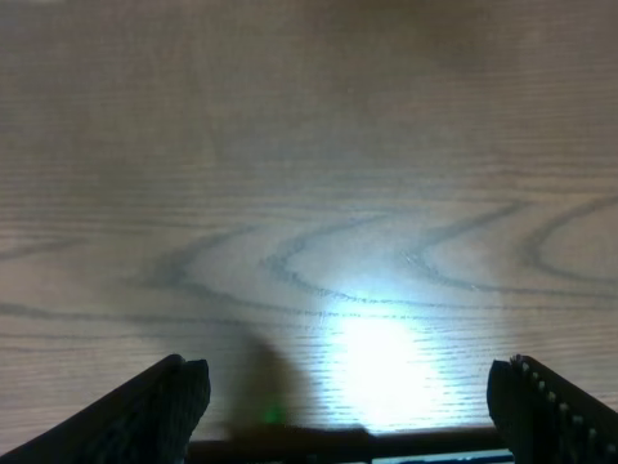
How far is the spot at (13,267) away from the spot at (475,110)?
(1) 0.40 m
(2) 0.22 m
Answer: (1) 0.40 m
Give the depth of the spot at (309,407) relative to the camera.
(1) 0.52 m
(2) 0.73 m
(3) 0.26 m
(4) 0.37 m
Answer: (4) 0.37 m
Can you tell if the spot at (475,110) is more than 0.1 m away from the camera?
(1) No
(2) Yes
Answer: (2) Yes
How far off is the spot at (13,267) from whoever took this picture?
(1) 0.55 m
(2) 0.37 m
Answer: (2) 0.37 m
